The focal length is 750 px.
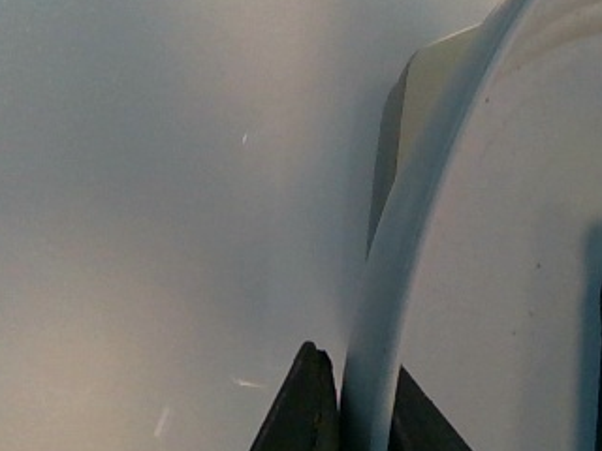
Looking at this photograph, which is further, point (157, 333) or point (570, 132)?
point (157, 333)

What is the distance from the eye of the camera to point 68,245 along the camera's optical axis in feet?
1.219

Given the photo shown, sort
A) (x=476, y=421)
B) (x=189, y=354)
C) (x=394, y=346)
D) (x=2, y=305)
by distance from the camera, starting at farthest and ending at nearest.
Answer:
1. (x=189, y=354)
2. (x=2, y=305)
3. (x=476, y=421)
4. (x=394, y=346)

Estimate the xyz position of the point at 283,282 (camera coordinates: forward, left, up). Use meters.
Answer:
(0.442, 0.011, -0.033)

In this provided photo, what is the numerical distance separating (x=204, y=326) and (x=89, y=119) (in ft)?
0.414

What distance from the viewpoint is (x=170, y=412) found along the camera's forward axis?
39.1cm

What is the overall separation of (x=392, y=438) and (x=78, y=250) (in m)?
0.318

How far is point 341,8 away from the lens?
500 millimetres

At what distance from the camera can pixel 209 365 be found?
16.04 inches

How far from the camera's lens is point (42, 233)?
1.194 feet

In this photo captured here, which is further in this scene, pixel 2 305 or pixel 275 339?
pixel 275 339

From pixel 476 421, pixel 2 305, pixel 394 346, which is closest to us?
pixel 394 346

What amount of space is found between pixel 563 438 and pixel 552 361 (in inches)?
0.56

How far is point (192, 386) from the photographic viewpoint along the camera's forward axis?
400 mm

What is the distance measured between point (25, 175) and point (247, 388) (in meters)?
0.166

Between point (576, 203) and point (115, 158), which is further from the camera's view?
point (115, 158)

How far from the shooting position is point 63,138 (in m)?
0.377

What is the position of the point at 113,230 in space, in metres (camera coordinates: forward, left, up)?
(0.387, 0.097, -0.002)

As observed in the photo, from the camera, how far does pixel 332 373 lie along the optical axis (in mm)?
89

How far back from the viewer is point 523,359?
129 millimetres

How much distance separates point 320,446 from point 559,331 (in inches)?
2.84

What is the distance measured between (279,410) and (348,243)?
39.1 centimetres

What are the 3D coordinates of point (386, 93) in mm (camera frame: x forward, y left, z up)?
(510, -58, 90)
